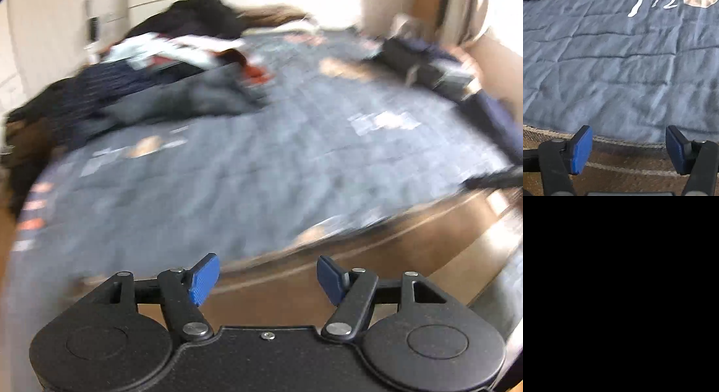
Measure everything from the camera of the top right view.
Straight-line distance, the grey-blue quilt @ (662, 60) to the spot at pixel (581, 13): 0.206 metres.
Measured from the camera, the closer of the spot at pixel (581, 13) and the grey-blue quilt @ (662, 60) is the grey-blue quilt @ (662, 60).
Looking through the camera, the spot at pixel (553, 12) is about 0.425 metres away.
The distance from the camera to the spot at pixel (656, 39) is 0.291 metres.
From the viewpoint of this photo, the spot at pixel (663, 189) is 0.159 metres away.
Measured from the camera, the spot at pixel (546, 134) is 0.221 metres away.
